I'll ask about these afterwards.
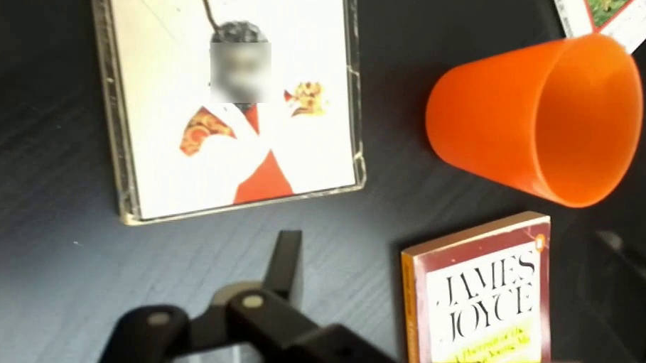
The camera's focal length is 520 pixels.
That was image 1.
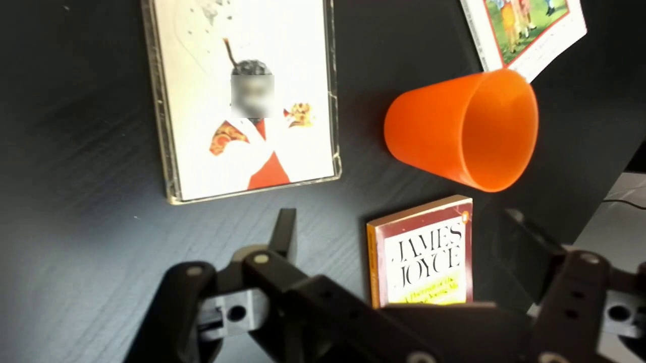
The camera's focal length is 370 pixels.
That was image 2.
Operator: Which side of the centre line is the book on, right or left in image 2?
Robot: right
